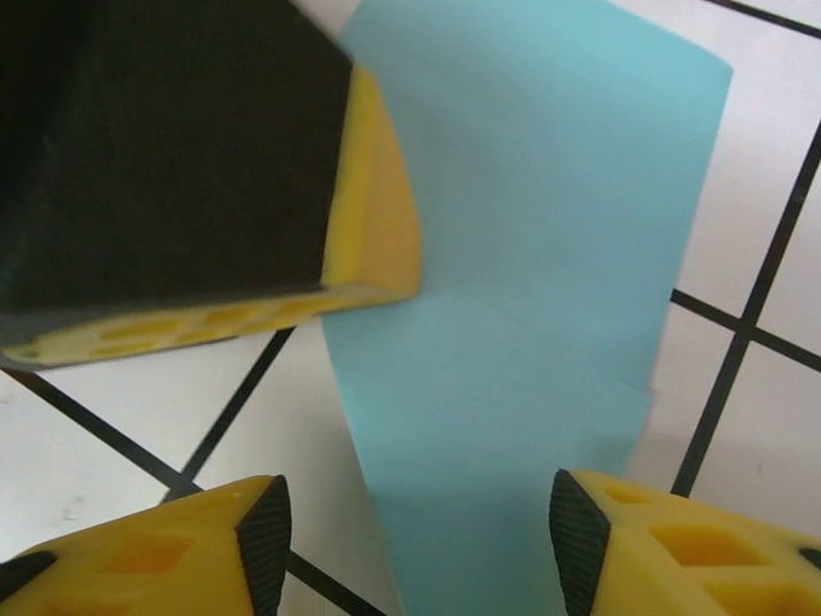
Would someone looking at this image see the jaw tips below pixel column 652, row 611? no
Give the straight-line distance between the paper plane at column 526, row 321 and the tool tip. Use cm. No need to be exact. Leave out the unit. 5
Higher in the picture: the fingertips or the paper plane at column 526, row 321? the paper plane at column 526, row 321
